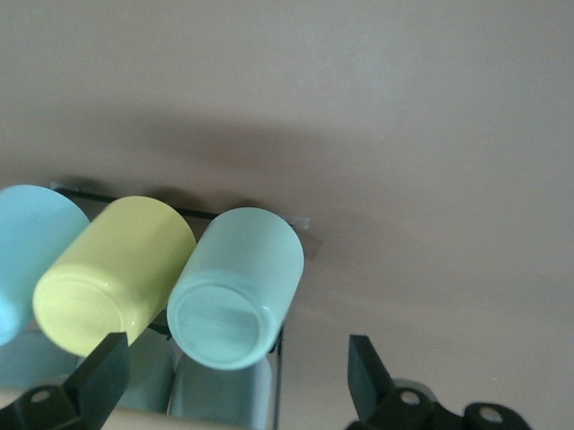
> Given the gripper's current pointing direction, how far ahead of the fingertips is the yellow cup?
Options: 1.3 centimetres | 2.8 centimetres
2.8 centimetres
> What vertical offset, in the gripper frame, lies between the yellow cup and the gripper's approach axis? Measure in centimeters.
Up by 1.9 centimetres
> To grab the yellow cup, do I steer left or right?
Options: right | left
left
